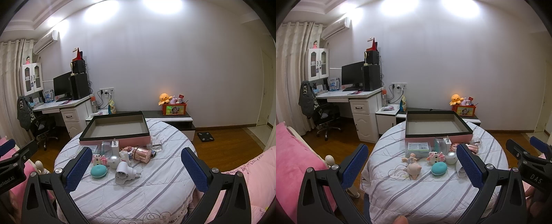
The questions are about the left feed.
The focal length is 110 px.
1. What's the length of the vector from the cluttered worktop at pixel (138,193) to the empty box at pixel (117,128)?
1.2 feet.
2. Which is nearer to the camera, would you say: the spot at pixel (204,167) or the cluttered worktop at pixel (138,193)?
The spot at pixel (204,167).
3. Could you check if the spot at pixel (176,47) is closer to the camera than 7.9 feet? Write 1 for yes and 0 for no.
1
4. depth of the empty box at pixel (117,128)
1.7 feet.
5. I'd like the distance from the camera to the spot at pixel (127,53).
4.3 feet.
